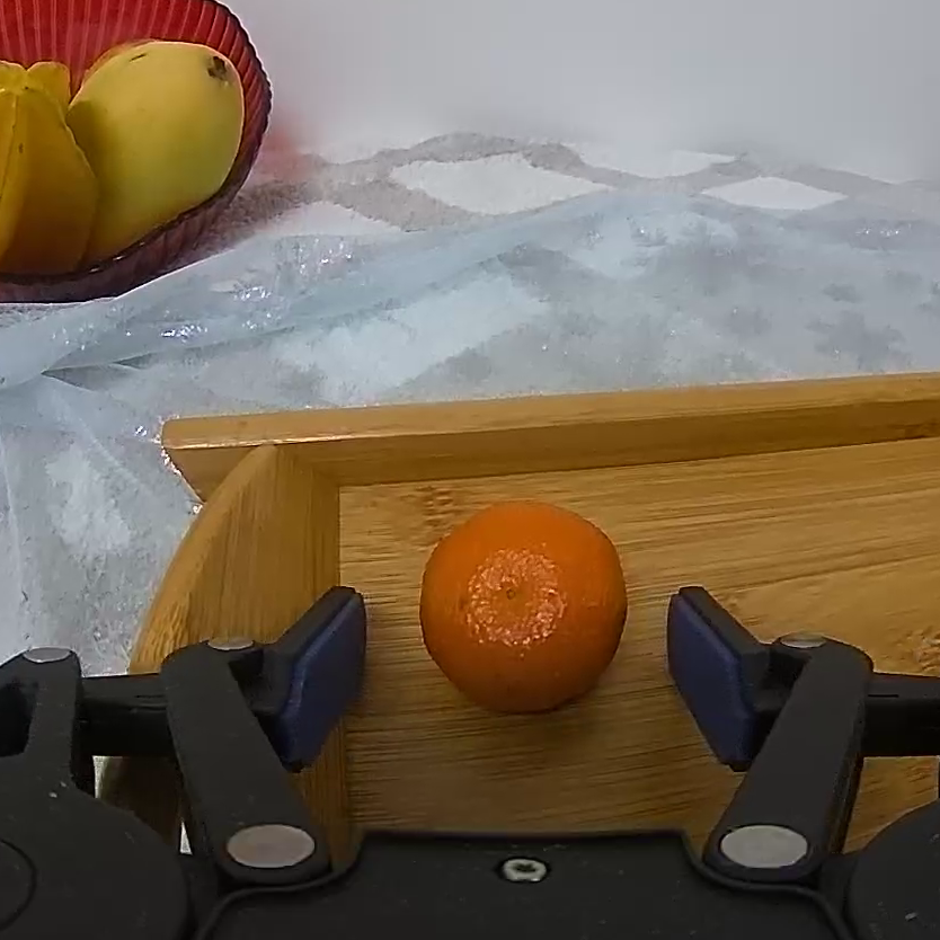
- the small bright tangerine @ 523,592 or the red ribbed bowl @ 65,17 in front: small bright tangerine
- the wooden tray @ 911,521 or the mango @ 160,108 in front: wooden tray
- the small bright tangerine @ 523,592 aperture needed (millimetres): 39
